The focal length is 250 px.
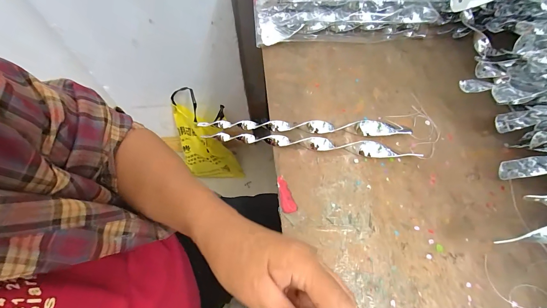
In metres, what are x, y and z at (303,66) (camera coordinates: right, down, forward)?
(0.050, -0.147, 0.427)

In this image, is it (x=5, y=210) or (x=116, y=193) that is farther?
(x=116, y=193)

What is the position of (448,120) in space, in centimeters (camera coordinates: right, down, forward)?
(25.5, -4.9, 37.1)

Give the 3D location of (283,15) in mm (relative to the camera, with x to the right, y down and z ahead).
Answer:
(16, -230, 422)

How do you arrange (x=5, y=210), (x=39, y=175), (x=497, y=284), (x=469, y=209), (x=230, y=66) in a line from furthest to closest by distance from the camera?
(x=230, y=66)
(x=469, y=209)
(x=497, y=284)
(x=39, y=175)
(x=5, y=210)

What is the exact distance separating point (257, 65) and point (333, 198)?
32.26 inches

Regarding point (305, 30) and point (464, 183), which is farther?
point (305, 30)

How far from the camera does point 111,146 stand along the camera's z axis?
267 millimetres

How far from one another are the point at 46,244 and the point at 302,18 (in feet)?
1.44

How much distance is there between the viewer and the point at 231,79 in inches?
32.79

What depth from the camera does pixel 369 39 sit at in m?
0.45

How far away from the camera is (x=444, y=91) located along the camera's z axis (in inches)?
15.79

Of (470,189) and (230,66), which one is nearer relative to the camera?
(470,189)

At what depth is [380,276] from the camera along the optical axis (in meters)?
0.27

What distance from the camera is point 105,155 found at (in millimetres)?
268

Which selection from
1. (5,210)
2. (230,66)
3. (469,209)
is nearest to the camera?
(5,210)

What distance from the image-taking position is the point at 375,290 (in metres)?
0.26

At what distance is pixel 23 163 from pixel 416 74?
0.50 meters

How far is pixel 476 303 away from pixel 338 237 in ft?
0.49

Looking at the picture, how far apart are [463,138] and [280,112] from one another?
0.26 m

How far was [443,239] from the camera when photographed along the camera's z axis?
29.0cm

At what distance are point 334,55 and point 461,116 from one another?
21.6 cm

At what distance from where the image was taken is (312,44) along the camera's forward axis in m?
0.44
